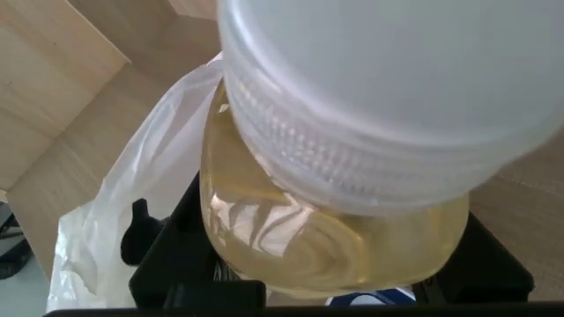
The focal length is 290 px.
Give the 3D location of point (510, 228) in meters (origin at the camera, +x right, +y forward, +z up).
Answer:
(0.184, 0.231, -0.057)

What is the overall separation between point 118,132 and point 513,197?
532mm

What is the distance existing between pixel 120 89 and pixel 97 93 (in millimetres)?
56

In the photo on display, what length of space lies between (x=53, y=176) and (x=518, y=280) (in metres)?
0.611

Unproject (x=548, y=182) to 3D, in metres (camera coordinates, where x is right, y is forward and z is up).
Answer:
(0.221, 0.238, -0.021)

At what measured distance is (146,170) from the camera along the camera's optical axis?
1.054 ft

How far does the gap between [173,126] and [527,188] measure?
34.2cm

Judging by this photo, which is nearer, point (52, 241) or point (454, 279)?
point (454, 279)

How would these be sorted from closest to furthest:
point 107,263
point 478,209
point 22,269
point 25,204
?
point 478,209 < point 107,263 < point 25,204 < point 22,269

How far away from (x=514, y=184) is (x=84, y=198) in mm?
529

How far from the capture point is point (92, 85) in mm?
550

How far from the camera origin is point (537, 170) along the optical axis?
24.5 centimetres

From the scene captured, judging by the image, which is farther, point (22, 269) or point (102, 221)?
point (22, 269)

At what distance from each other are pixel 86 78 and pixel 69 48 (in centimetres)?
5.7

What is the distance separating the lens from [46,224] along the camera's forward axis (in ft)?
1.413

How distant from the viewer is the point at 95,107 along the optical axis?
0.545 m

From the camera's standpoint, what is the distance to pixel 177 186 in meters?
0.337

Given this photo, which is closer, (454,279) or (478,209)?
(454,279)

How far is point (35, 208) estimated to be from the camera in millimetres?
461

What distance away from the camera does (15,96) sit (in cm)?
47.3

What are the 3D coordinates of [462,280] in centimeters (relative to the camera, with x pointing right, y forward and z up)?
(4.1, 6.5, -2.8)

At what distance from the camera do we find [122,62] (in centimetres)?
57.1

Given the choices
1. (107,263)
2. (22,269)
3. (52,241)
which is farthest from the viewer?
(22,269)
